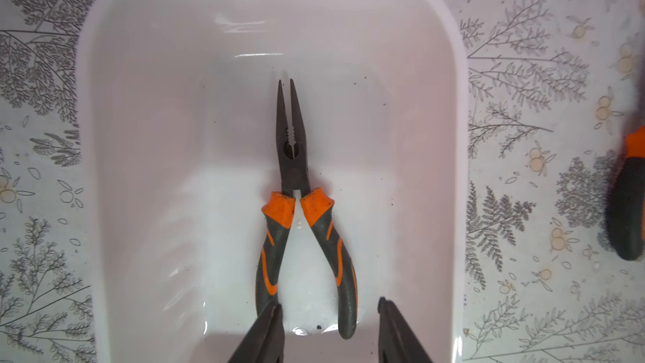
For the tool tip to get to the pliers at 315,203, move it 1 centimeter to the left, 0 centimeters up and 6 centimeters forward.
